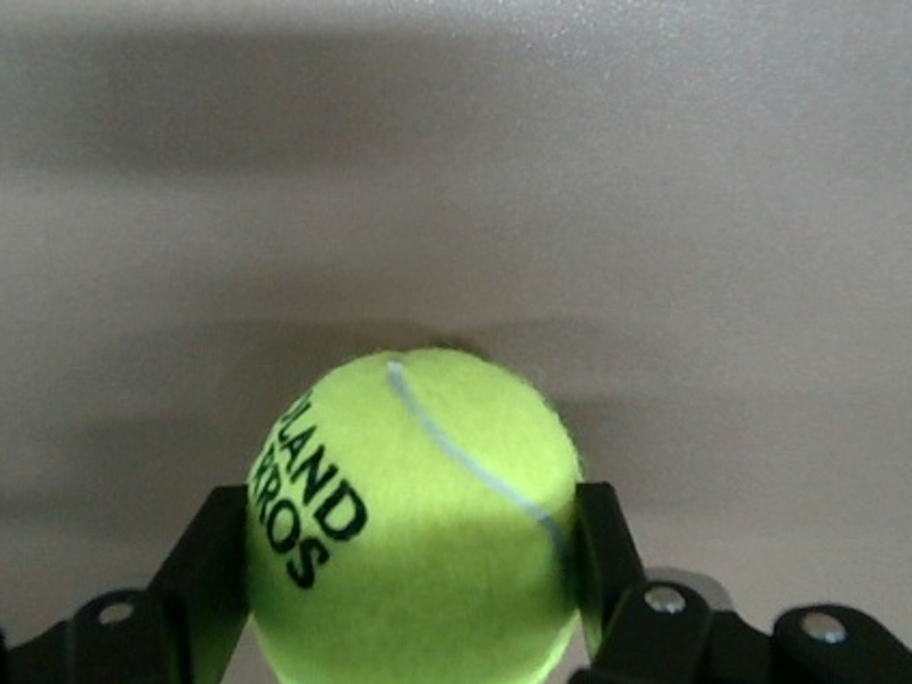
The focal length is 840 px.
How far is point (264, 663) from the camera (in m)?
0.195
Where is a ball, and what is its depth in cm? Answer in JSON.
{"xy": [410, 542], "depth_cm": 13.1}
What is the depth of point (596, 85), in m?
0.173
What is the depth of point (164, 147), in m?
0.169
